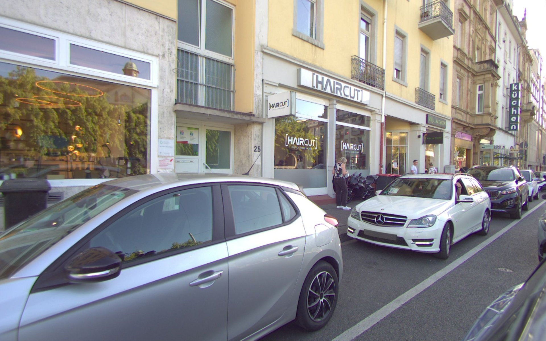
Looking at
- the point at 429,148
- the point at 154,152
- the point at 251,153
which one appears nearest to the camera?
the point at 154,152

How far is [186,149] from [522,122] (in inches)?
1686

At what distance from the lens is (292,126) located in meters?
16.0

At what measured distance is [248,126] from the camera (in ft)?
25.7

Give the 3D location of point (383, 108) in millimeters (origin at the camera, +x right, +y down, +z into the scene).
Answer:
(4937, -2423, 12170)

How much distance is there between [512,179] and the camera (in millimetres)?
9196

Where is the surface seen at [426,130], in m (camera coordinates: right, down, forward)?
(8.49, -1.89, 15.21)

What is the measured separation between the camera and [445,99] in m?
17.1

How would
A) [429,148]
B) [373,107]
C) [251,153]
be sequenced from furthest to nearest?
[429,148]
[373,107]
[251,153]

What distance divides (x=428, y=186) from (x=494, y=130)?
64.9 ft

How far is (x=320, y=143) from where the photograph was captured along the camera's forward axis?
10.4 metres

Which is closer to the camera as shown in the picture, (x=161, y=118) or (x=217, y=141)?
(x=161, y=118)

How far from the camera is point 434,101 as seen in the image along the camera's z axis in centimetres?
1583

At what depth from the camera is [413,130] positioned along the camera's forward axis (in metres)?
15.4

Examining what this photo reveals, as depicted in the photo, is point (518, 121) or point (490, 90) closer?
point (490, 90)

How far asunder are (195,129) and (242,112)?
1359mm

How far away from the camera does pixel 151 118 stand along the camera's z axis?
19.1ft

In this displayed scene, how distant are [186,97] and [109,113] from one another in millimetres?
4862

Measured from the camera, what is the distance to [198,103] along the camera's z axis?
668cm

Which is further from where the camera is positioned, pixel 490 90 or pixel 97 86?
pixel 490 90

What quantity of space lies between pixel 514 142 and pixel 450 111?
21878 millimetres

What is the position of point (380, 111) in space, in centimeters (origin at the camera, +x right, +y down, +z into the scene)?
(474, -227, 1204)

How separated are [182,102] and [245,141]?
1.94 metres
